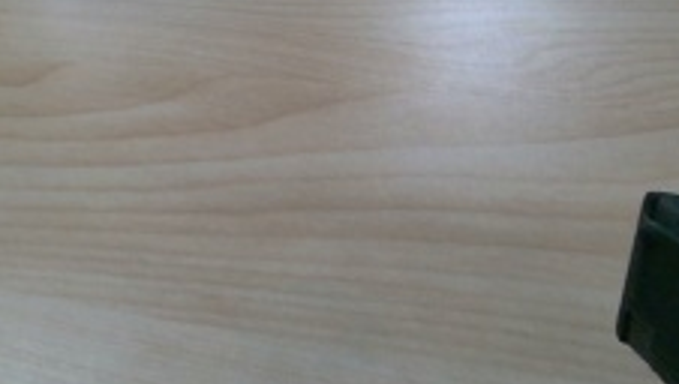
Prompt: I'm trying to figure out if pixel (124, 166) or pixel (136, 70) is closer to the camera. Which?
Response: Pixel (124, 166)

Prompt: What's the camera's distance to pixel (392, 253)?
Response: Approximately 16.1cm

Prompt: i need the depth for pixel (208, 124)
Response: Approximately 18.9cm

